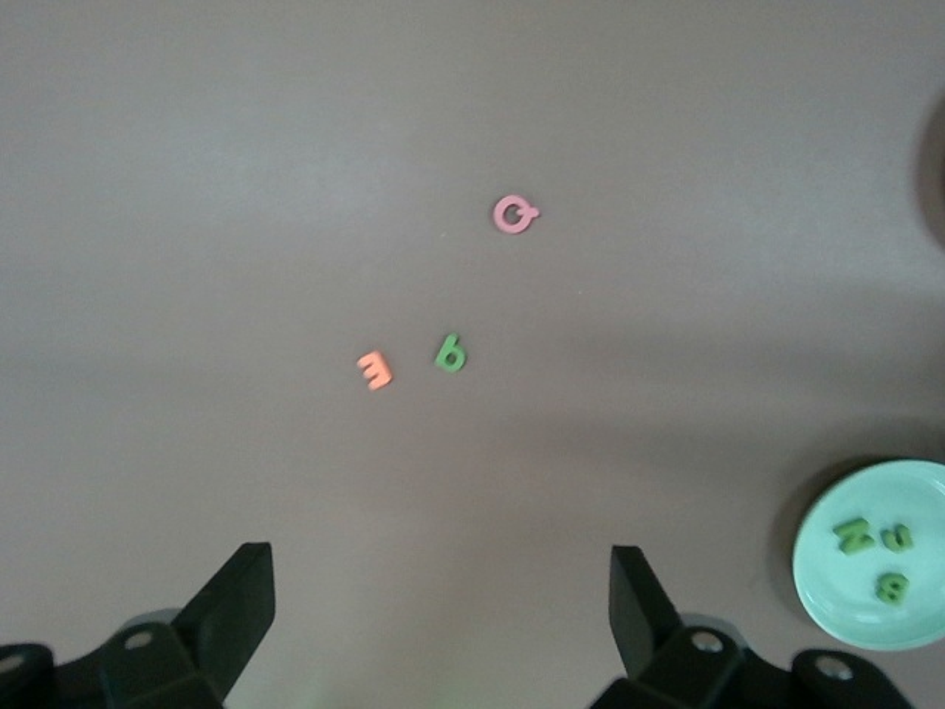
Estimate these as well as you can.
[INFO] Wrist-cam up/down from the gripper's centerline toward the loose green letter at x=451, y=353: up
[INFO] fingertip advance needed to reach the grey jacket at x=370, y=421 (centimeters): Not in view.
